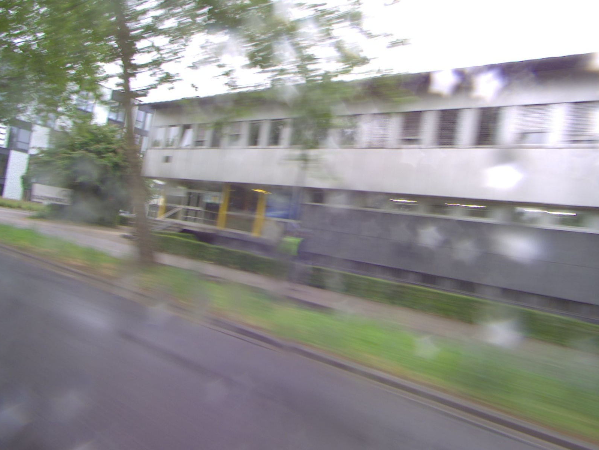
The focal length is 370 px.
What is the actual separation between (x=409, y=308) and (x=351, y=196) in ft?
28.7

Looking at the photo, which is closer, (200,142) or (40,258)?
(40,258)

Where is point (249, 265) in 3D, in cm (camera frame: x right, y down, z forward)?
(-183, 145, 1365)

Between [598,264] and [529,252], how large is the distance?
1.98 meters

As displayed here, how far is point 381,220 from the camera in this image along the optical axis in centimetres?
1634

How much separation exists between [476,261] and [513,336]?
607 cm

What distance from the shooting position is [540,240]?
12.8 m

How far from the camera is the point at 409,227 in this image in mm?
15568

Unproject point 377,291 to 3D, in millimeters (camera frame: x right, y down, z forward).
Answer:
(2340, 1910, 10848)

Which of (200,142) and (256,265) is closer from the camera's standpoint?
(256,265)

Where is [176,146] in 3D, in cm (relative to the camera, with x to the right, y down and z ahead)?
(-800, -489, 2460)

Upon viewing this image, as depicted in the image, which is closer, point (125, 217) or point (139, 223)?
point (139, 223)

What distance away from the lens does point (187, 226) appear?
22.1m

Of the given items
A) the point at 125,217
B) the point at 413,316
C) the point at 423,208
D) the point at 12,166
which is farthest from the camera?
the point at 12,166

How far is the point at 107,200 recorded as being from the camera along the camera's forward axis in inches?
1217

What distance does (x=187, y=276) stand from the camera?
24.3ft

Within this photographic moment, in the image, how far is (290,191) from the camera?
19.9 meters

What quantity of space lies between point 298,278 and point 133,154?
17.7ft

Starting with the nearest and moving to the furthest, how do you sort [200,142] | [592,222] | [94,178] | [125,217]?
[592,222]
[200,142]
[94,178]
[125,217]

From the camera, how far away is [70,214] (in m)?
29.0

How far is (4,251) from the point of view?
9710 millimetres

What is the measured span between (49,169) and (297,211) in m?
21.6

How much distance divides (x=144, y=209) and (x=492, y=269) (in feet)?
39.5
